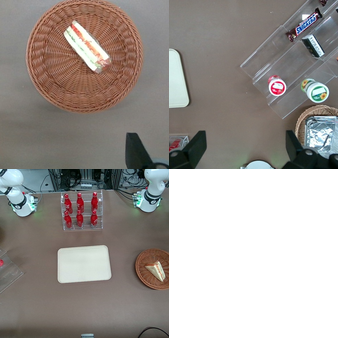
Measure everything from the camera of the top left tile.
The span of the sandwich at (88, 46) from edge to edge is 5 cm.
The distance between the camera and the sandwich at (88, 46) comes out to 50 cm.
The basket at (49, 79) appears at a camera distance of 60 cm.
